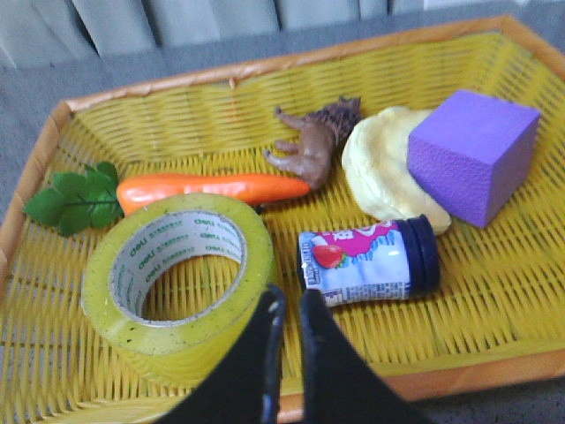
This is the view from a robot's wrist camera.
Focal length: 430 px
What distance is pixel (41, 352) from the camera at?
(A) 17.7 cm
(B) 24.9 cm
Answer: B
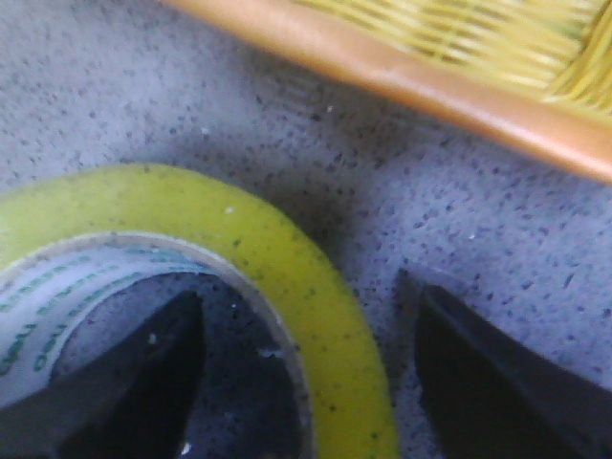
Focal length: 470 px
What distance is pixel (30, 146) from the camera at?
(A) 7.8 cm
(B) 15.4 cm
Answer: B
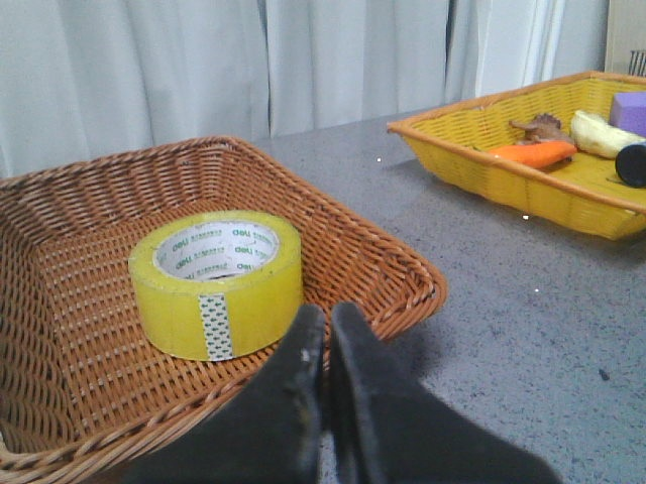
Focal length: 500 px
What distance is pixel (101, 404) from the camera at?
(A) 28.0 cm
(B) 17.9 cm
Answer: A
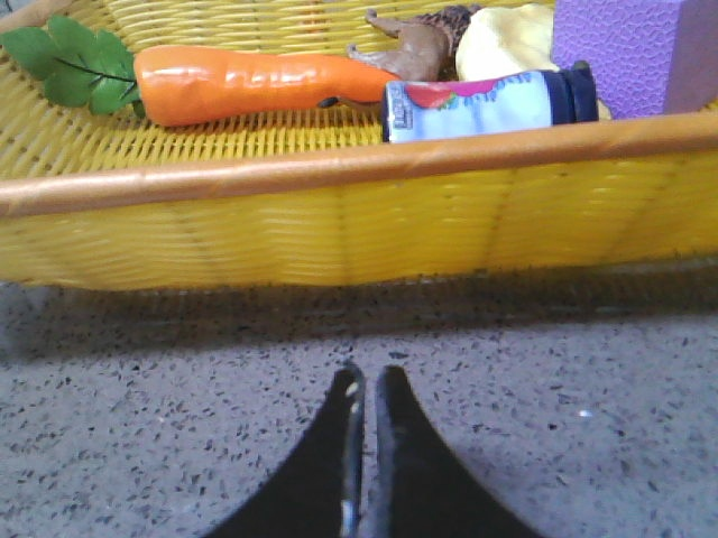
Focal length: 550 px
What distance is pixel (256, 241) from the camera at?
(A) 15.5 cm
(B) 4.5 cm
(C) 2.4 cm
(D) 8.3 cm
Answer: A
